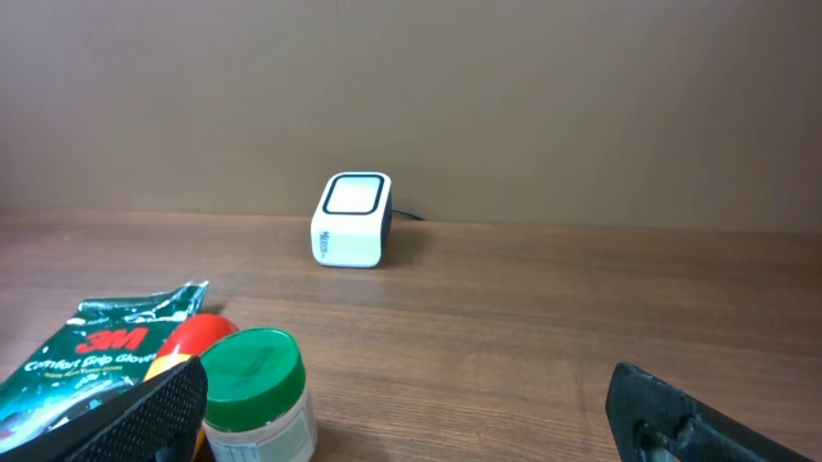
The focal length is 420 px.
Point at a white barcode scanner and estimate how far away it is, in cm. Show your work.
Pixel: (352, 216)
Edges: (312, 220), (389, 220)
Span in pixels = 389 - 312 = 77 px
Physical span: about 9.6 cm
Depth = focal length * physical span / span in pixels = 420 * 9.6 / 77 = 52.4 cm
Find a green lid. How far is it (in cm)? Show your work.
Pixel: (252, 361)
Edges: (251, 329), (256, 427)
Span in pixels = sqrt((256 - 251)^2 + (427 - 329)^2) = 98 px
Physical span: about 5.8 cm
Depth = focal length * physical span / span in pixels = 420 * 5.8 / 98 = 24.9 cm
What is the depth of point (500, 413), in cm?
31.2
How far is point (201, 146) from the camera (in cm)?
67.1
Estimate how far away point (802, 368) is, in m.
0.339
